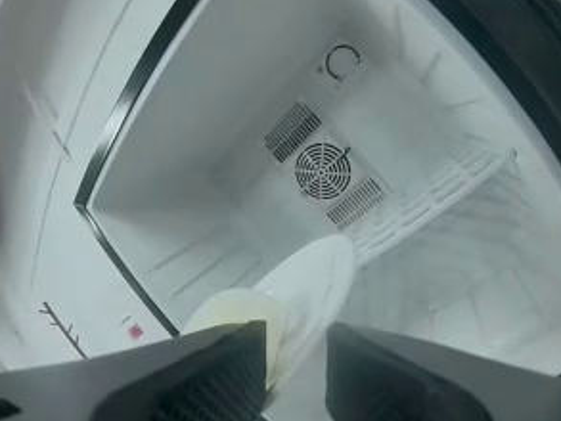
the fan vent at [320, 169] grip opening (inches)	3.1
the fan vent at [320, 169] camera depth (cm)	39.8
